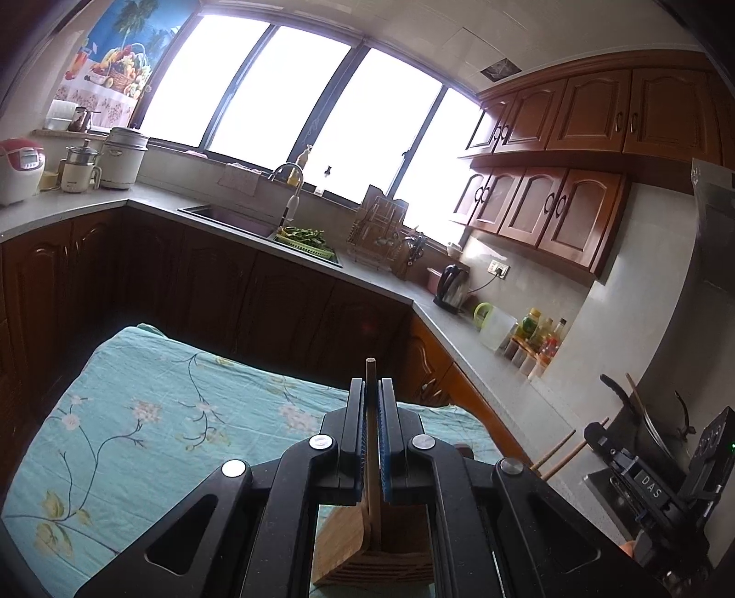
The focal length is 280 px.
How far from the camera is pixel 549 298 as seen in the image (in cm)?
119.9

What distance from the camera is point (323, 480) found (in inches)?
2.81

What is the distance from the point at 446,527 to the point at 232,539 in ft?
0.160

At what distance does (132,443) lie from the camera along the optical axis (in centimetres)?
19.2

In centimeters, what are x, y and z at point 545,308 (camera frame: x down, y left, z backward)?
(-1.3, -83.1, -120.1)

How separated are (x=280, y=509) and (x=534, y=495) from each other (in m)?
0.063

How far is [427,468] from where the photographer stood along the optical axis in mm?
75

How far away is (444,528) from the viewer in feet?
0.162

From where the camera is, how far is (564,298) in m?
1.106

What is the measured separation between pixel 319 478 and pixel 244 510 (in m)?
0.023

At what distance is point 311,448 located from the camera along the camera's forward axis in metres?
0.079

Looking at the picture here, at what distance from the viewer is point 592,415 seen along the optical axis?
0.633 m

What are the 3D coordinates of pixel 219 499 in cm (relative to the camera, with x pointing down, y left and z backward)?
(4.6, 3.6, -5.4)

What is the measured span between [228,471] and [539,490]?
84 millimetres

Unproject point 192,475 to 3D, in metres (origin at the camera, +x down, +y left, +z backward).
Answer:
(0.150, 0.162, -0.204)

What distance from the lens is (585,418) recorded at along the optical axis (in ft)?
2.160
